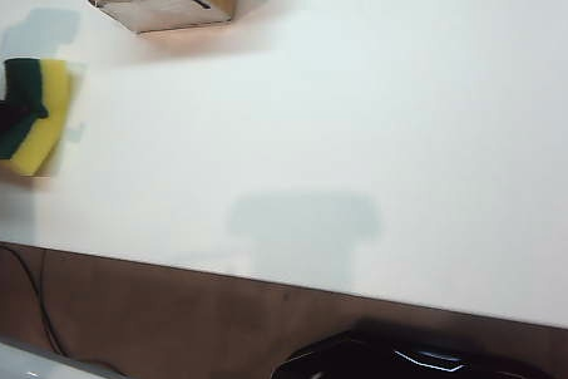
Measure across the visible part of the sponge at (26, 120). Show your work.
Actual size ≈ 10.2 cm
Endpoints: (13, 170), (44, 59)
Size in the image = √((44 - 13)² + (170 - 59)²) = 115 px
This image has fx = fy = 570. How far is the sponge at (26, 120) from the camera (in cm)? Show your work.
Distance = focal length · actual size / size in the image = 570 · 10.2 / 115 = 50.6 cm
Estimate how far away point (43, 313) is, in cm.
161.3
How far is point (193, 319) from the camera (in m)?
1.32
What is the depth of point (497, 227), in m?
0.28
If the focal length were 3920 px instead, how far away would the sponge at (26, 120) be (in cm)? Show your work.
Distance = focal length · actual size / size in the image = 3920 · 10.2 / 115 = 347.7 cm
